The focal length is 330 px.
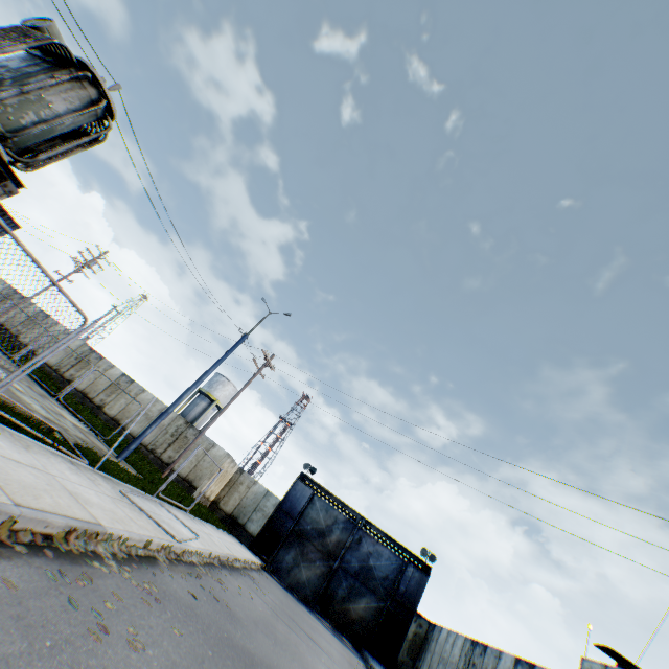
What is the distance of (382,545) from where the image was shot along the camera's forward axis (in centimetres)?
2350

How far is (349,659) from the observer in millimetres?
13859

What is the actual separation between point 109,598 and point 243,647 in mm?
3141

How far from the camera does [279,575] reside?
72.8 feet

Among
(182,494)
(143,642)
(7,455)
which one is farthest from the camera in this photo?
(182,494)

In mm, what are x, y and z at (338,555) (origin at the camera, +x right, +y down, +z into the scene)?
(252, 15202, 23000)

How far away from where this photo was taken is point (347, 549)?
23250 millimetres

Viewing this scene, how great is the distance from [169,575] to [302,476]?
821 inches

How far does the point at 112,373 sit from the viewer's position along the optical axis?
2630 cm

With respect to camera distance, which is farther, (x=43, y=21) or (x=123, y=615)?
(x=43, y=21)

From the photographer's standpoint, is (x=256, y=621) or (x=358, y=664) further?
(x=358, y=664)

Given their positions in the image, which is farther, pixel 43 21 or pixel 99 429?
pixel 99 429

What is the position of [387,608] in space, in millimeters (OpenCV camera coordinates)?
(3373, 17534, 21375)

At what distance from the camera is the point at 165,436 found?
2370cm

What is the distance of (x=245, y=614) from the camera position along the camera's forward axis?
25.8 ft

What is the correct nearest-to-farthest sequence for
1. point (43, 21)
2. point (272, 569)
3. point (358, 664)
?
point (43, 21) < point (358, 664) < point (272, 569)

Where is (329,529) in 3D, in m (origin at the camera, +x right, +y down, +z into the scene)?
(-0.33, 13.88, 23.81)

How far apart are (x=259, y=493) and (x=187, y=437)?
22.1 feet

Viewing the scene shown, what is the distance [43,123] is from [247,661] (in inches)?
449

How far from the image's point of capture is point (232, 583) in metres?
9.88

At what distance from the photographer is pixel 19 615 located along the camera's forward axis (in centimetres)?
267

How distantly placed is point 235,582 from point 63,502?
7676 millimetres

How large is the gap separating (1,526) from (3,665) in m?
1.84
